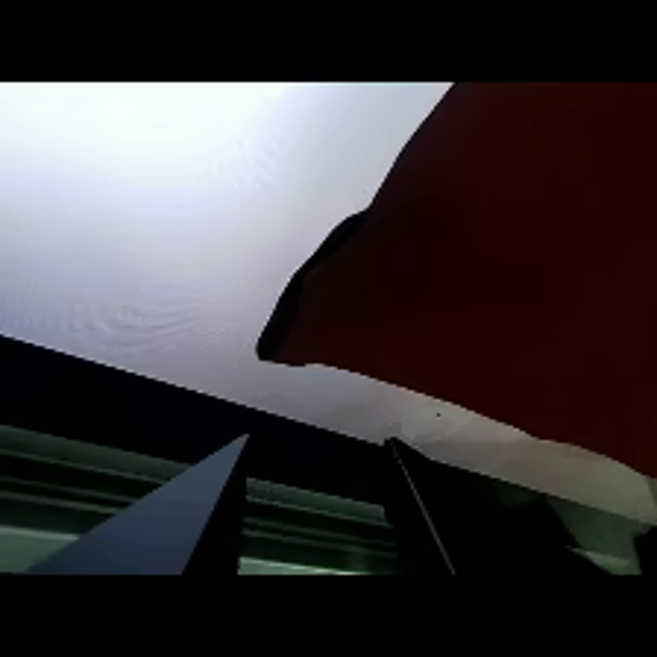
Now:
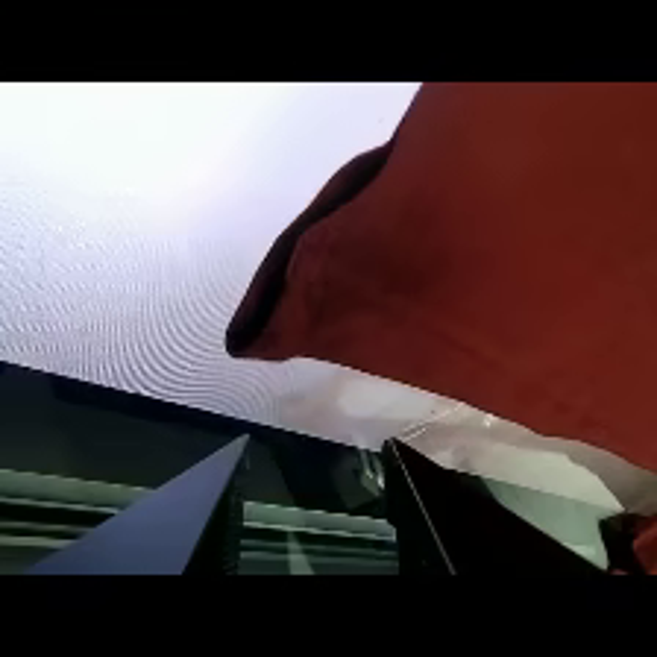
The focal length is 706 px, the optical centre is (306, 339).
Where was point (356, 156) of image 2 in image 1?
[352, 215]
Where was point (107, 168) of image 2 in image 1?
[171, 227]
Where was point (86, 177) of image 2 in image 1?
[157, 233]
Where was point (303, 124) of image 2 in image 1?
[311, 193]
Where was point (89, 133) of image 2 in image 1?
[159, 204]
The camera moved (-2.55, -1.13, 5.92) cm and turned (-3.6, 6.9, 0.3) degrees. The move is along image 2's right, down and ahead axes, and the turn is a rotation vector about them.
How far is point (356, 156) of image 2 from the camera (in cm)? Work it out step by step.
Match in image 1: (352, 215)
Lens distortion: small
Without the rotation = (352, 215) rotated by (3.6, -6.9, -0.3) degrees = (266, 169)
Shift in x = 266 - 356 = -90 px
Pixels from centre = 266 - 306 = -40 px
Depth = (focal length · move right - pixels from centre · move ahead) / shift = (706 · (-2.55) - (-40) · 5.92) / (-90) = (-1800.3 - (-236.8)) / (-90) = -1563.5 / (-90) = 17.4 cm
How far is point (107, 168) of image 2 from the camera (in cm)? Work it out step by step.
Match in image 1: (171, 227)
Lens distortion: small
Without the rotation = (171, 227) rotated by (3.6, -6.9, -0.3) degrees = (77, 178)
Shift in x = 77 - 107 = -30 px
Pixels from centre = 77 - 306 = -229 px
Depth = (focal length · move right - pixels from centre · move ahead) / shift = (706 · (-2.55) - (-229) · 5.92) / (-30) = (-1800.3 - (-1355.68)) / (-30) = -444.62 / (-30) = 14.8 cm
